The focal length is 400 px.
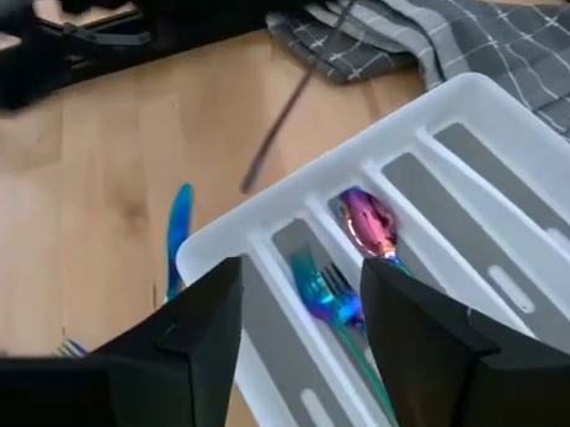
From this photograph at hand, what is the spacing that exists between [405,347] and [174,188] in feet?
1.141

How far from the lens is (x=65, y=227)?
1.301 ft

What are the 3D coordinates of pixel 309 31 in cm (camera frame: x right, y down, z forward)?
(2.6, -19.9, 43.3)

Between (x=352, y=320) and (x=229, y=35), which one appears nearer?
(x=352, y=320)

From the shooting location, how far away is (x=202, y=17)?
0.446 metres

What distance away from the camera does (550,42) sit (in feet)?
1.287

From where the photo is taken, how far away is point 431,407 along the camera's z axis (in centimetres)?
7.2

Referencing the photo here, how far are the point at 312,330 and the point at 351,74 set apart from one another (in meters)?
0.257

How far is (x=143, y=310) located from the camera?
1.148 ft

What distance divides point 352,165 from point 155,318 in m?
0.303

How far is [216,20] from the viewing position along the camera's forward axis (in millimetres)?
451

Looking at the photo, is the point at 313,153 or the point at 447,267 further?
the point at 313,153

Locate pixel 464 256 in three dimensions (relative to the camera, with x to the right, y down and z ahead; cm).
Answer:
(14.6, 3.5, 32.8)

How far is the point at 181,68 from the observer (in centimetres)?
46.3

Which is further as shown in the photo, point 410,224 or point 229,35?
point 229,35

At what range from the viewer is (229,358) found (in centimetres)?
8.7

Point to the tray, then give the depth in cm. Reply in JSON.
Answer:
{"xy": [330, 293], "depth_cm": 31.6}

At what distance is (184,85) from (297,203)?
21.3 centimetres
